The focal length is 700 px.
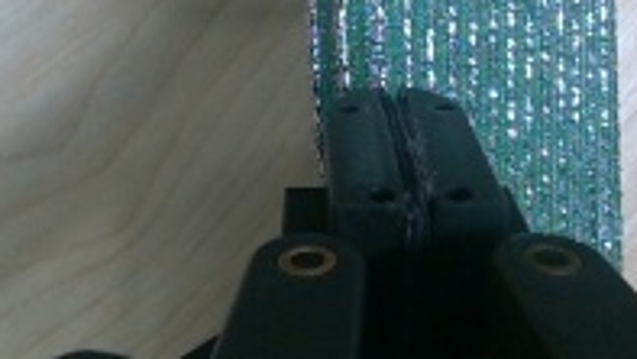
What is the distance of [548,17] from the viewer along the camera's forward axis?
0.519ft

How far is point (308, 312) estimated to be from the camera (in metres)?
0.066

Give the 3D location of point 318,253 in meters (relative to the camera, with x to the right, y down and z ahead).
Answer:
(0.000, 0.008, 0.076)

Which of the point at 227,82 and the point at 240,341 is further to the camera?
the point at 227,82

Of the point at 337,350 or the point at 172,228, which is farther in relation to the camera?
the point at 172,228

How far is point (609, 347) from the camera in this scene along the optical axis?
0.061 metres

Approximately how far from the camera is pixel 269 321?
0.065 meters

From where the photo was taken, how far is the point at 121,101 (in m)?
0.175

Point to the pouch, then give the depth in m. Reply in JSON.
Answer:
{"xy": [480, 63], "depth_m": 0.141}

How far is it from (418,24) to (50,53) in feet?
0.310

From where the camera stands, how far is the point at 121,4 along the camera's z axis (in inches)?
6.87

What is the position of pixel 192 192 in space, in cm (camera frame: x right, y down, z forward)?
(-3.2, 0.3, 18.0)

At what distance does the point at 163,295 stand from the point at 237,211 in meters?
0.028

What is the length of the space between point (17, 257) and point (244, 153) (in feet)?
0.197

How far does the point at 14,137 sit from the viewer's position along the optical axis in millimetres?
169

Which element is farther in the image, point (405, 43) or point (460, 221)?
point (405, 43)

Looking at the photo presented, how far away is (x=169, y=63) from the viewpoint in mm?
178

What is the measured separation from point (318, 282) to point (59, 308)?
0.122 meters
